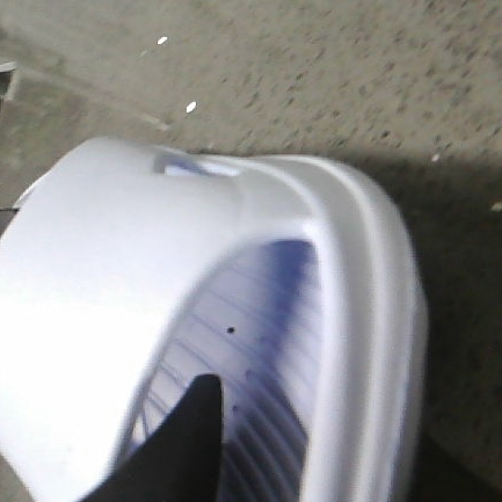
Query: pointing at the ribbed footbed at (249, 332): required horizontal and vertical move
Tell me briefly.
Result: Move the gripper 0.007m to the left and 0.010m up.
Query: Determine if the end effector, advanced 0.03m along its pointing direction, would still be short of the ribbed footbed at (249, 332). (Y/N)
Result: N.
